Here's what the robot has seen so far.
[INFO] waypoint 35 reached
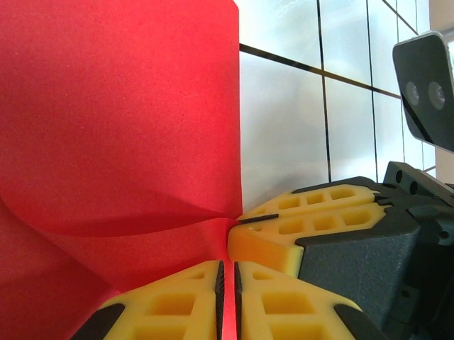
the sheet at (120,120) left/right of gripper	left
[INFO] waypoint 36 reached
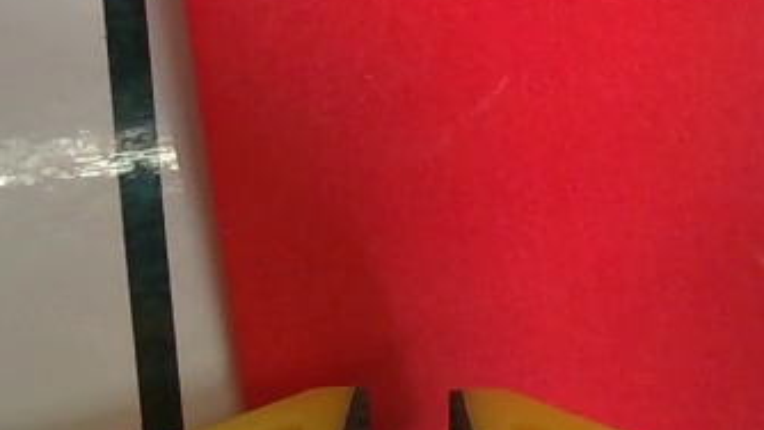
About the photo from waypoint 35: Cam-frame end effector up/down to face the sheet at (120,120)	up
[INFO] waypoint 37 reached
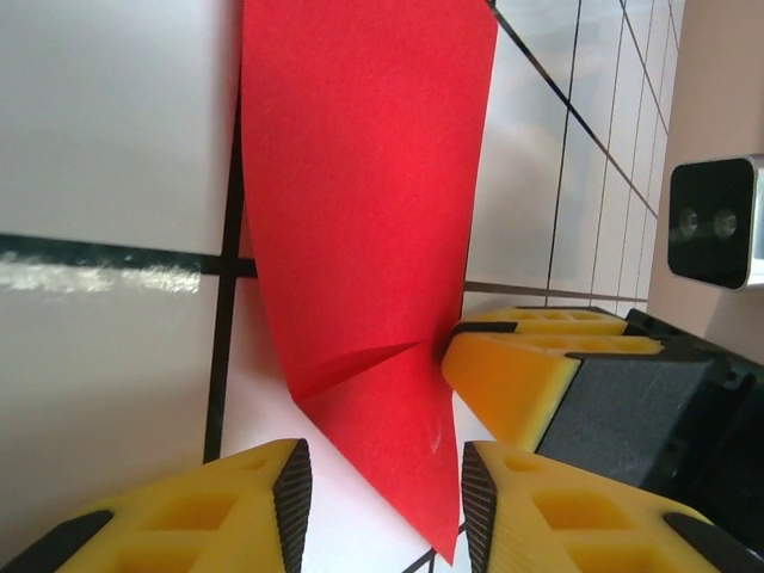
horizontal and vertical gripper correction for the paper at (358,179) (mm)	7 to the left; 45 up
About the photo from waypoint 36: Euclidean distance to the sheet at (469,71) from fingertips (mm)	40
